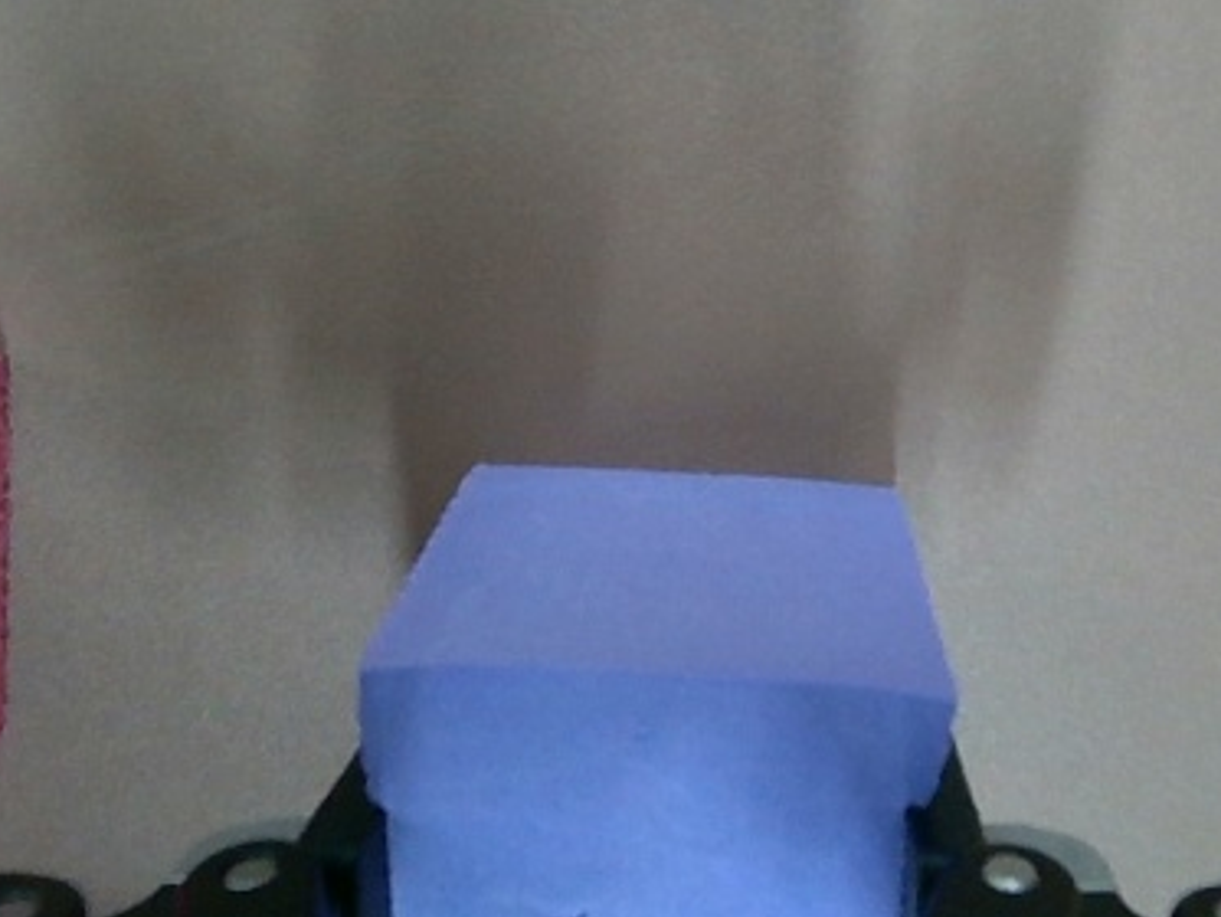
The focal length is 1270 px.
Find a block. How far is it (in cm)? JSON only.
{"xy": [656, 695], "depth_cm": 12.1}
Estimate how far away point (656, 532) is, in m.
0.154
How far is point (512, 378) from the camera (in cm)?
17.2
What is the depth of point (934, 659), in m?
0.131
